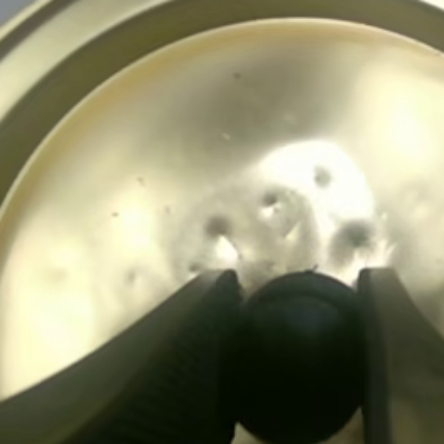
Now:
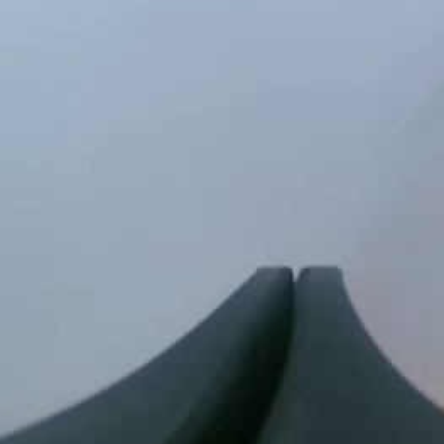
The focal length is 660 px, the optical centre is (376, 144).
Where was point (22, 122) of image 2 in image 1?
out of view
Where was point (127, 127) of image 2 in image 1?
out of view
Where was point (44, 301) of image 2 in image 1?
out of view
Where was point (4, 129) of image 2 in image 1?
out of view
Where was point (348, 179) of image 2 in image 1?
out of view
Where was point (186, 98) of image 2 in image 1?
out of view
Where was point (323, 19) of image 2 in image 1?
out of view
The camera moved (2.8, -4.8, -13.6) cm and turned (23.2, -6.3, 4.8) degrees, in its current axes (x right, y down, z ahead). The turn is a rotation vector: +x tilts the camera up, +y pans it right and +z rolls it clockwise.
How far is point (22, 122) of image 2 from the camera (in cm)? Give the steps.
Same point in image 1: out of view, so can't triangulate
Estimated depth ≈ 34.7 cm
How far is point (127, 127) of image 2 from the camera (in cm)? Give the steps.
Same point in image 1: out of view, so can't triangulate
Estimated depth ≈ 37.1 cm
